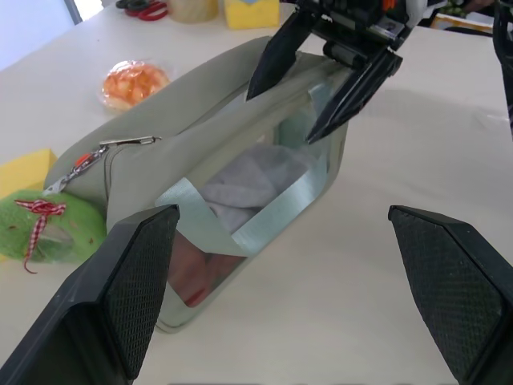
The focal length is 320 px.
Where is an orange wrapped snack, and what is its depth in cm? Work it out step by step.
Pixel: (131, 83)
Edges: (103, 98), (156, 66)
Apparent span = √((156 − 103)² + (98 − 66)²) = 62 px
Real span ≈ 8.7 cm
Depth = focal length × real span ÷ apparent span = 320 × 8.7 ÷ 62 = 44.9 cm
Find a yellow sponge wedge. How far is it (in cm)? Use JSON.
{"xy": [23, 171], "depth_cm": 31.3}
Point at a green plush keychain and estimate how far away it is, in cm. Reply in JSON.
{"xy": [50, 226], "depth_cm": 18.7}
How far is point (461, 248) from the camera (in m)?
0.068
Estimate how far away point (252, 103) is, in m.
0.206
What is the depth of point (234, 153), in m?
0.193
